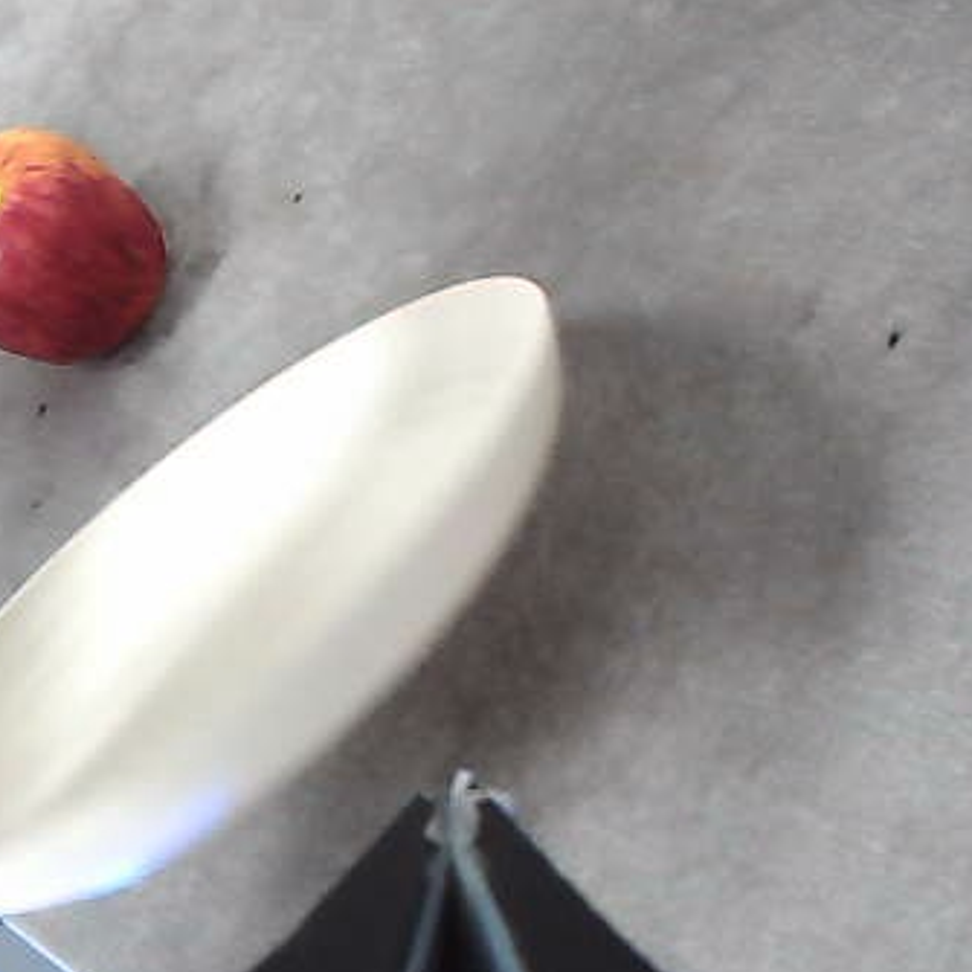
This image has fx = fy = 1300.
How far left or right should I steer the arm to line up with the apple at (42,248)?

left: 13.4 cm

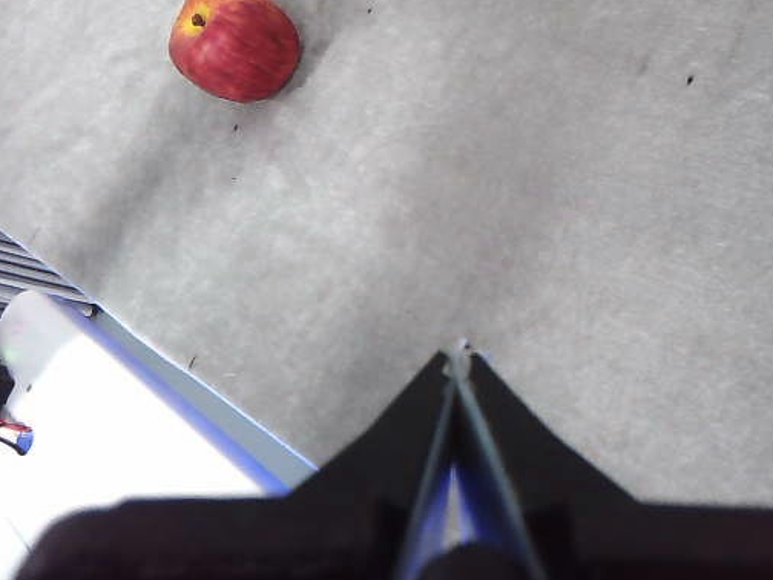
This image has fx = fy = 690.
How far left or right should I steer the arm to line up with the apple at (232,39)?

left: 13.7 cm

